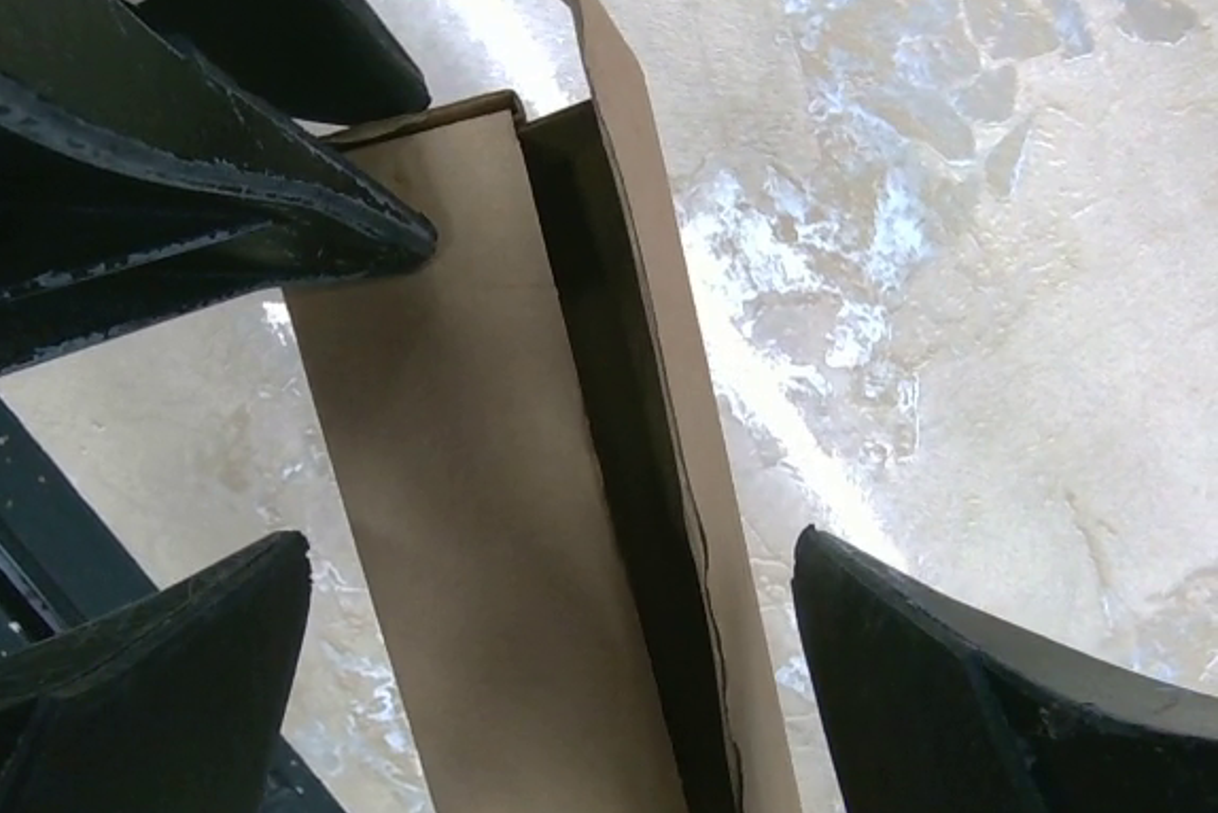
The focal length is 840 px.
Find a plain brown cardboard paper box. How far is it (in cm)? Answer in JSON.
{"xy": [480, 400], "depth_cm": 15.5}
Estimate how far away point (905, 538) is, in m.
0.249
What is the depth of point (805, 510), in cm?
24.8
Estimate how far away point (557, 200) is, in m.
0.158
